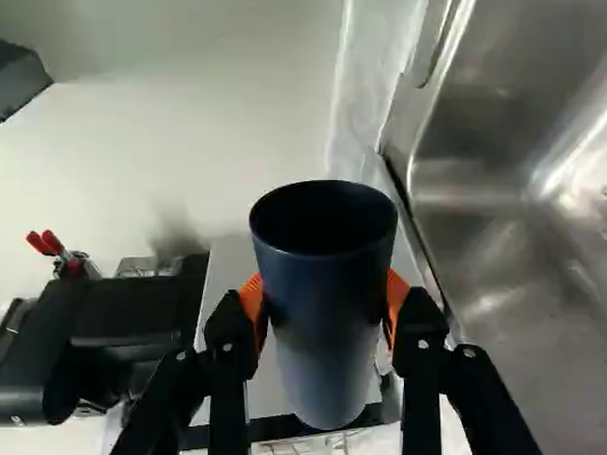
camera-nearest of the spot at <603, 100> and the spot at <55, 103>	spot at <603, 100>
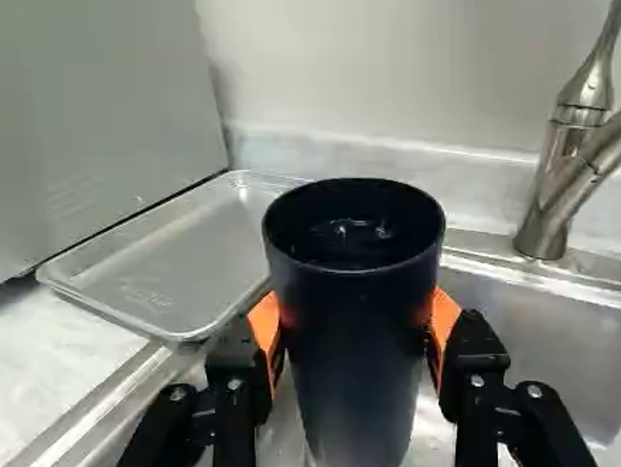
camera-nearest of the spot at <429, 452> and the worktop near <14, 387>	worktop near <14, 387>
